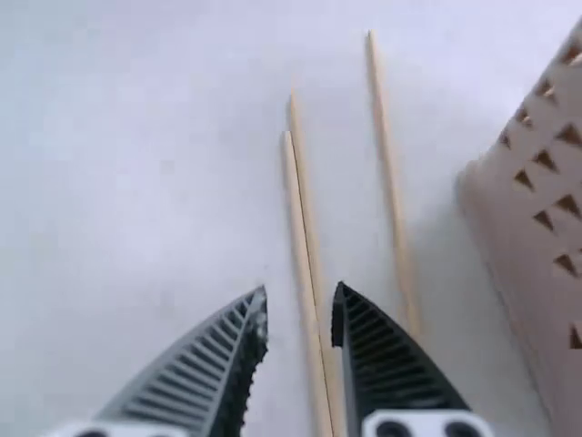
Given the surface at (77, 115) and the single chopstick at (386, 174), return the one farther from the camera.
the surface at (77, 115)
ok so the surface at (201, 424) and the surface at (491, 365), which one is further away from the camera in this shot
the surface at (491, 365)
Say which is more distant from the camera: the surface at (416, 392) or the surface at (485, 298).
the surface at (485, 298)
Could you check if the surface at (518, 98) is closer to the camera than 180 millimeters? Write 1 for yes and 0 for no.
0
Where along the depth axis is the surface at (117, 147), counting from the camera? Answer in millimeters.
249 millimeters
